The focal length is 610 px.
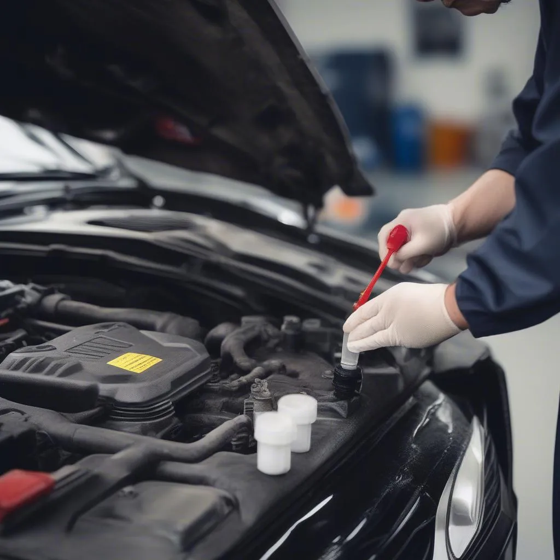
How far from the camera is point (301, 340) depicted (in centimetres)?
122

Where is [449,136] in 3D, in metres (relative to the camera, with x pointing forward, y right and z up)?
(5.85, 1.62, 1.38)

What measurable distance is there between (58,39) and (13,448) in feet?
2.72

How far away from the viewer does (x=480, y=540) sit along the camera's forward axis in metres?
0.99

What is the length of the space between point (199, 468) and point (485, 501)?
56 centimetres

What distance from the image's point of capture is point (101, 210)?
170 centimetres

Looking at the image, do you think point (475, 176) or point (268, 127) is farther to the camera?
point (475, 176)

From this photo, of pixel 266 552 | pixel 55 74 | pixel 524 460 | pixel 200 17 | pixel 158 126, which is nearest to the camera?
pixel 266 552

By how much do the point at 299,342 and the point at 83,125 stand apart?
847 mm

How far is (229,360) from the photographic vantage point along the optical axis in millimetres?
1145

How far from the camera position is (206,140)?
5.15 feet

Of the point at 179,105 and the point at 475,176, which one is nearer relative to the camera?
the point at 179,105

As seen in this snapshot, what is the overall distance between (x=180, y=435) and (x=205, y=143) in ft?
2.88

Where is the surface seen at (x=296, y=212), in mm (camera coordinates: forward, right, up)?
(2396, 66, 265)

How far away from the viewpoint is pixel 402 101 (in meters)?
6.13

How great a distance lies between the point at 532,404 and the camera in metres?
2.45

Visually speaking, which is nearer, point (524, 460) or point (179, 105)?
point (179, 105)

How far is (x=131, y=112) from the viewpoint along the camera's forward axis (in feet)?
5.00

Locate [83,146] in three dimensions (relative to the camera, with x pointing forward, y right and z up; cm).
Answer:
(203, -65, 44)

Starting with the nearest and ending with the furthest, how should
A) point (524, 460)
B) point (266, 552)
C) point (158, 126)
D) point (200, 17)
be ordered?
point (266, 552)
point (200, 17)
point (158, 126)
point (524, 460)

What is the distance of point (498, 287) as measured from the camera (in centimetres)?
81

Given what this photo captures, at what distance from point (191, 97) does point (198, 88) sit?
0.14 ft

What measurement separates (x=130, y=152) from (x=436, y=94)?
4.99 m
